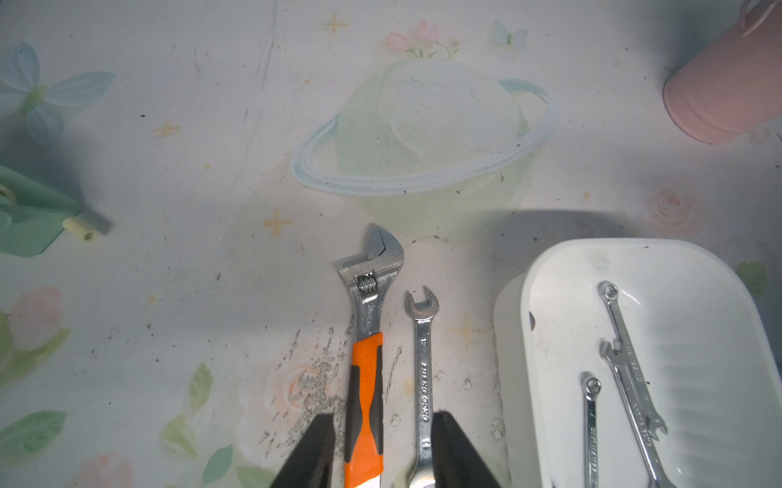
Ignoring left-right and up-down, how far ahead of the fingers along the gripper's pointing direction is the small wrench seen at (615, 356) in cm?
~11.0 cm

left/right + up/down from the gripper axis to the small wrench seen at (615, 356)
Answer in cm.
Right 19.8 cm; down 8.6 cm

